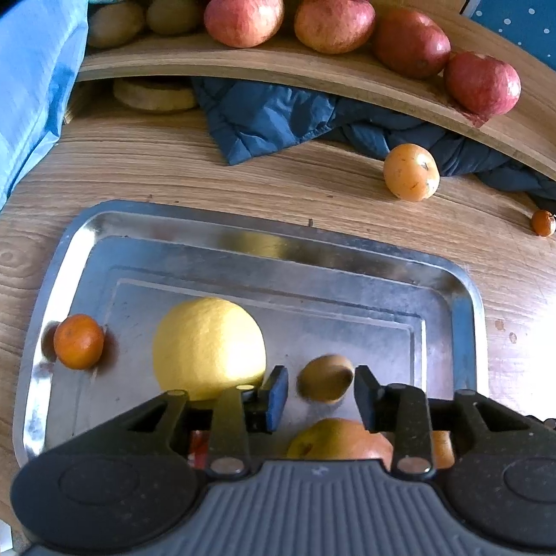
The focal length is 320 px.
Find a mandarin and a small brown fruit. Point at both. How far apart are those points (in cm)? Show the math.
Mandarin: at (78, 341), depth ≈ 13.6 cm
Small brown fruit: at (325, 379), depth ≈ 16.5 cm
Gap across the image ≈ 13.7 cm
Depth gap = 16.5 - 13.6 = 2.9 cm
Total distance = √(gap across the image² + depth gap²) = √(13.7² + 2.9²) = 14.0 cm
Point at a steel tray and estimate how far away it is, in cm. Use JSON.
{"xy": [273, 226], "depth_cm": 19.7}
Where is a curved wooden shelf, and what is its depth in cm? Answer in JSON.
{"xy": [361, 82], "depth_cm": 20.3}
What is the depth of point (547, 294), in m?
0.248
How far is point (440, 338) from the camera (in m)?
0.206
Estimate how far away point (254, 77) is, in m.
0.195
